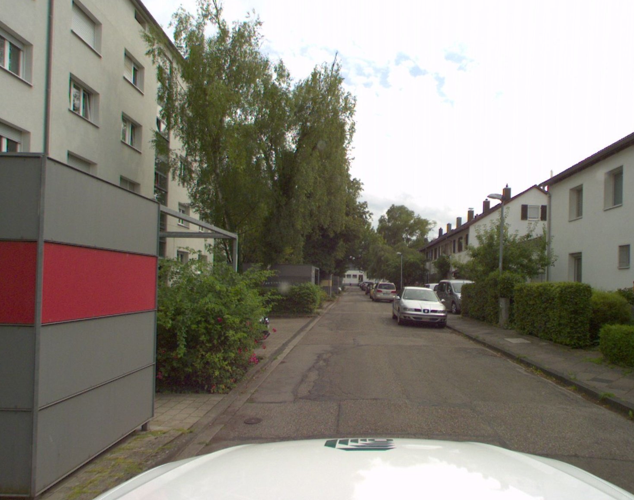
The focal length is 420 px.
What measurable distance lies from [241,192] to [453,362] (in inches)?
529

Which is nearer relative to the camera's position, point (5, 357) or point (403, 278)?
point (5, 357)

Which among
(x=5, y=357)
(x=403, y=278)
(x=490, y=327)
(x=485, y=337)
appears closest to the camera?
(x=5, y=357)

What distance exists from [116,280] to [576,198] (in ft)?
59.1

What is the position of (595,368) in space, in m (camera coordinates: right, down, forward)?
(4.97, 2.08, 6.93)

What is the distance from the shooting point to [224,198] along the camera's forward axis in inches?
740

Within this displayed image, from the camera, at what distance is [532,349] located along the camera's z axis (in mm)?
8995

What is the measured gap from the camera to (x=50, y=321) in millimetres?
2972

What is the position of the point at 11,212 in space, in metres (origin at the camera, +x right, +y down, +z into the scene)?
(-2.01, -0.23, 3.01)

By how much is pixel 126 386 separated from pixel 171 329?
2.25 metres

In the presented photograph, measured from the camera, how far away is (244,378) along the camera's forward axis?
251 inches

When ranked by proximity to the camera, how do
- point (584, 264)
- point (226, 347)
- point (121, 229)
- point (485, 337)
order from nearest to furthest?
point (121, 229)
point (226, 347)
point (485, 337)
point (584, 264)

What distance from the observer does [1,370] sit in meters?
2.91

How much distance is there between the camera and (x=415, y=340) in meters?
10.8

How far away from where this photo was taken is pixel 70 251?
320cm

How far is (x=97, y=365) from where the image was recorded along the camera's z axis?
3471mm

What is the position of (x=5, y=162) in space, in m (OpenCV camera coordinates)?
(-2.04, -0.56, 3.02)

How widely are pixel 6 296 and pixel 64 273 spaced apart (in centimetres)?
35

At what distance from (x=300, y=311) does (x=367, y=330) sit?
19.2 ft

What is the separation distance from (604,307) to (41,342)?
10.8 meters

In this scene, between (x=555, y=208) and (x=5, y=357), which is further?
(x=555, y=208)

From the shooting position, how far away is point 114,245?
12.3ft
